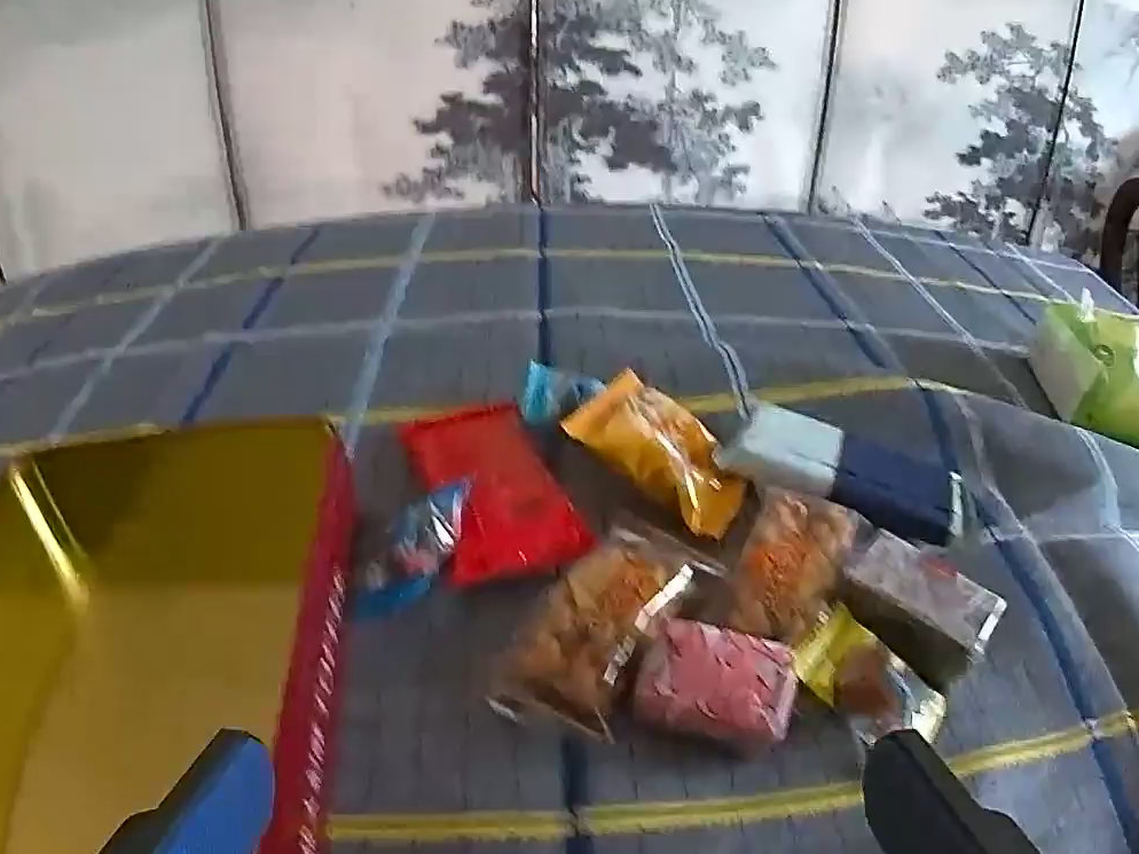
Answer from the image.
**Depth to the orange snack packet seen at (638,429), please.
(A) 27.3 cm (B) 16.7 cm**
(A) 27.3 cm

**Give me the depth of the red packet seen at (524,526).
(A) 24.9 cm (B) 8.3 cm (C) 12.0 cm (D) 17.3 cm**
(A) 24.9 cm

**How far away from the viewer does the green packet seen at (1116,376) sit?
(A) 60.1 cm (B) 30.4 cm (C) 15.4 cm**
(B) 30.4 cm

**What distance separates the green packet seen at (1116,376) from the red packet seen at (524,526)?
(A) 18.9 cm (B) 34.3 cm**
(B) 34.3 cm

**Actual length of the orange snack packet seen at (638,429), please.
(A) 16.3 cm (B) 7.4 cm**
(B) 7.4 cm

